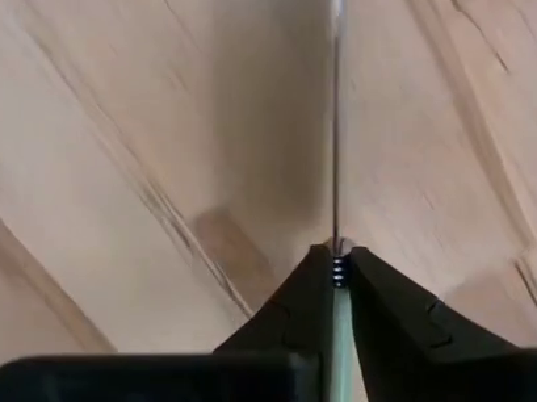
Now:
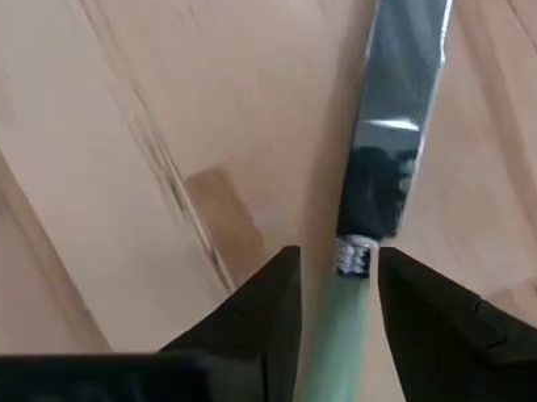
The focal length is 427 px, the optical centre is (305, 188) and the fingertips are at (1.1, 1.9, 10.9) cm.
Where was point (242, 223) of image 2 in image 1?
[247, 251]
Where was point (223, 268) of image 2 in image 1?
[235, 292]
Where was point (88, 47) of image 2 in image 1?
[74, 114]
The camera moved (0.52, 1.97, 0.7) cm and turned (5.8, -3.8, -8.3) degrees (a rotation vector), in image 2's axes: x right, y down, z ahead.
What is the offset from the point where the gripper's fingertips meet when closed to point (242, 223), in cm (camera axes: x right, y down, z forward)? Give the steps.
Same point in image 1: (247, 251)
Lens distortion: small
Corrected for the turn = (247, 251) rotated by (-5.8, 3.8, 8.3) degrees = (263, 288)
Disparity in y = 288 - 223 = 65 px
Pixels from centre = 288 - 188 = 100 px
Depth = (focal length * move down - pixels from centre * move ahead) / disparity = (427 * 1.97 - 100 * 0.7) / 65 = (841.19 - 70) / 65 = 771.19 / 65 = 11.9 cm
Right of the camera = (x - centre x) * depth / focal length = (242 - 305) * 11.9 / 427 = -1.8 cm
Down from the camera = (y - centre y) * depth / focal length = (223 - 188) * 11.9 / 427 = 1.0 cm
From the fingertips = (right, down, depth) - fingertips = (-1.8, 1.0, 11.9) - (1.1, 1.9, 10.9) = (-2.9, -0.9, 1.0) cm
Between the fingers? maybe
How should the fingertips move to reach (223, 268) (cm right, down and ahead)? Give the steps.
Same point in image 1: (235, 292)
Lens distortion: small
Corrected for the turn = (235, 292) rotated by (-5.8, 3.8, 8.3) degrees = (244, 328)
Disparity in y = 328 - 268 = 60 px
Pixels from centre = 328 - 188 = 140 px
Depth = (focal length * move down - pixels from centre * move ahead) / disparity = (427 * 1.97 - 140 * 0.7) / 60 = (841.19 - 98) / 60 = 743.19 / 60 = 12.4 cm
Right of the camera = (x - centre x) * depth / focal length = (223 - 305) * 12.4 / 427 = -2.4 cm
Down from the camera = (y - centre y) * depth / focal length = (268 - 188) * 12.4 / 427 = 2.3 cm
From the fingertips = (right, down, depth) - fingertips = (-2.4, 2.3, 12.4) - (1.1, 1.9, 10.9) = (-3.5, 0.4, 1.5) cm
Between the fingers? maybe
